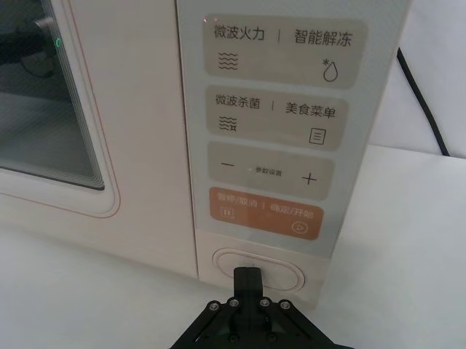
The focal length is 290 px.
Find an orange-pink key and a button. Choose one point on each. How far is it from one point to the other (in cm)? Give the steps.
Orange-pink key: at (265, 213), depth: about 14.8 cm
Button: at (279, 275), depth: about 17.1 cm
Difference in the image plane: about 4.2 cm
Depth difference = 17.1 - 14.8 = 2.3 cm
Straight-line distance = sqrt(difference in the image plane^2 + depth difference^2) = sqrt(4.2^2 + 2.3^2) = 4.8 cm
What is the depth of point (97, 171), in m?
0.18
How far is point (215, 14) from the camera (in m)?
0.10
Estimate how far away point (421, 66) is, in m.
0.34
